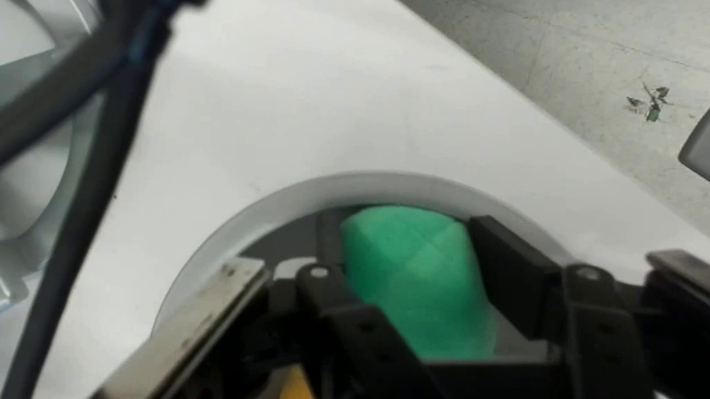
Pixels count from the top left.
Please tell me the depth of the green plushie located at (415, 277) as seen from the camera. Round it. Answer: approximately 15 centimetres
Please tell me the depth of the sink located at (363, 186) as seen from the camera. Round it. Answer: approximately 17 centimetres
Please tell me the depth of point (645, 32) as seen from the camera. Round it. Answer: approximately 105 centimetres
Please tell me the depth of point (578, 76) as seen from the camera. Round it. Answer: approximately 106 centimetres
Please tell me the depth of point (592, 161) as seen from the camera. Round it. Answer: approximately 17 centimetres
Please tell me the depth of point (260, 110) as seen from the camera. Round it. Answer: approximately 17 centimetres
